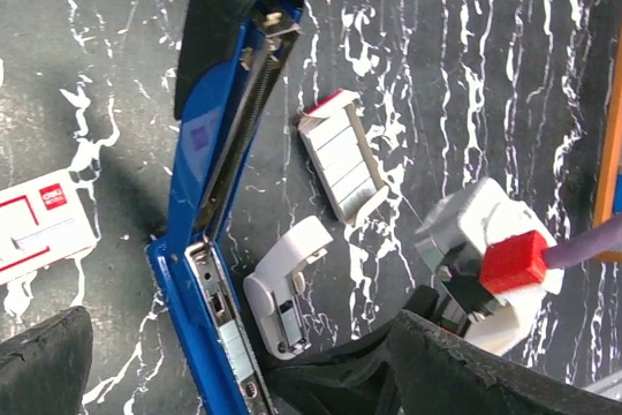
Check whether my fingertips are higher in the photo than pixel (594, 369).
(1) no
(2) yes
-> 2
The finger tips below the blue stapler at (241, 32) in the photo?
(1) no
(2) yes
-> 2
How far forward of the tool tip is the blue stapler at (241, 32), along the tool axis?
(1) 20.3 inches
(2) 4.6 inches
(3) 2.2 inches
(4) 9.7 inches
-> 3
